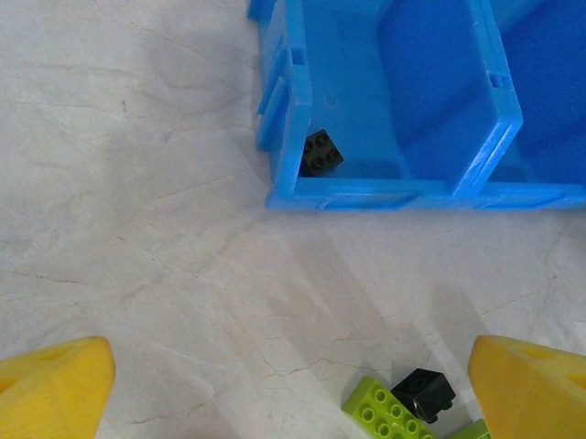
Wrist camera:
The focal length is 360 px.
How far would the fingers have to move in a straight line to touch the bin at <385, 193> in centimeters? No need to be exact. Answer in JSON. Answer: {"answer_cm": 19}
